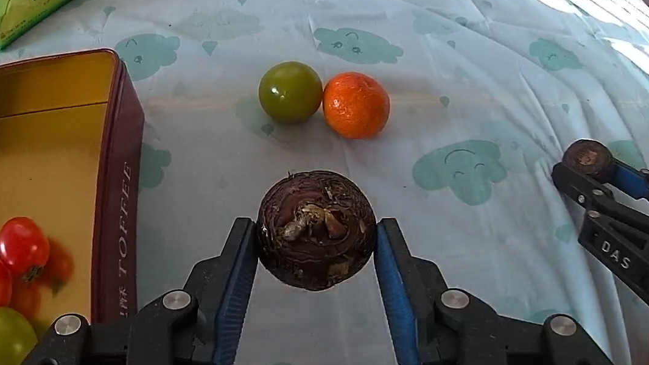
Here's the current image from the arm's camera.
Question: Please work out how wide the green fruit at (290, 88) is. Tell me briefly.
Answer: Just about 3.6 cm.

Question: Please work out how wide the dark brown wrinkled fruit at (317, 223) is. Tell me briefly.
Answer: Just about 3.6 cm.

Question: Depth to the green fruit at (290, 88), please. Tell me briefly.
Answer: 20.7 cm.

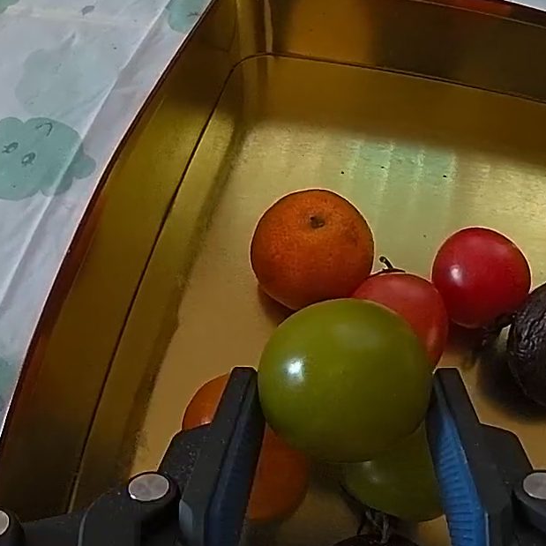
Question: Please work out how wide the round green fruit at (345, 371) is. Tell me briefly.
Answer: Just about 3.4 cm.

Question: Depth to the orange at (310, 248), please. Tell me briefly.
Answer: 15.5 cm.

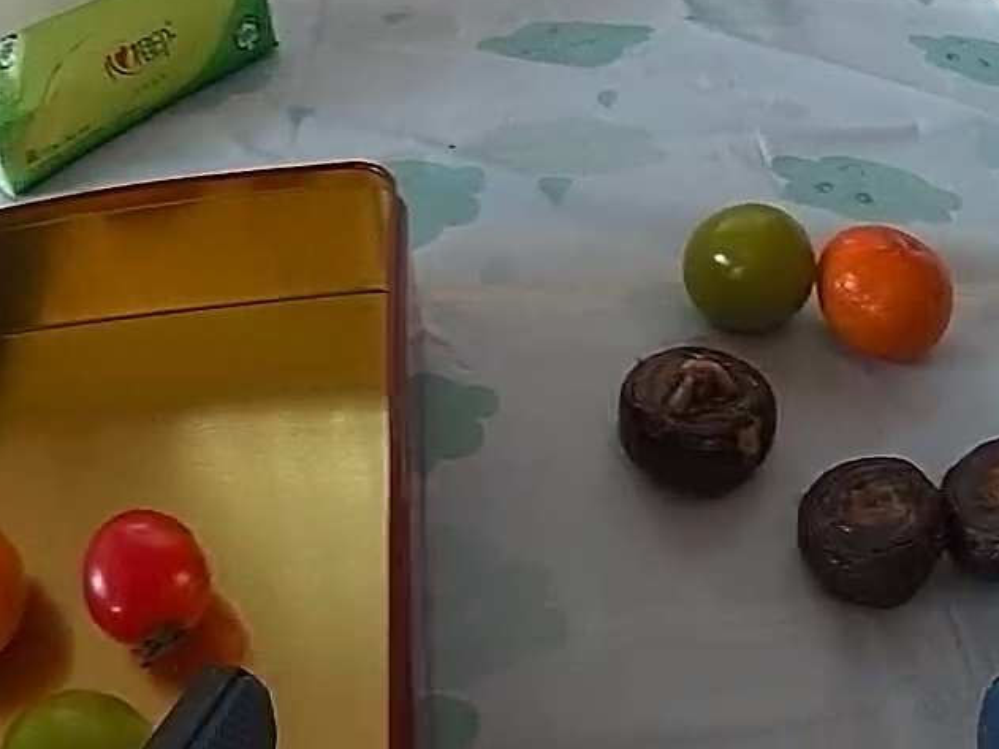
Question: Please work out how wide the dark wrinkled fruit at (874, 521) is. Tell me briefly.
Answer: Just about 3.3 cm.

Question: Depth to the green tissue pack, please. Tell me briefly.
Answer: 31.1 cm.

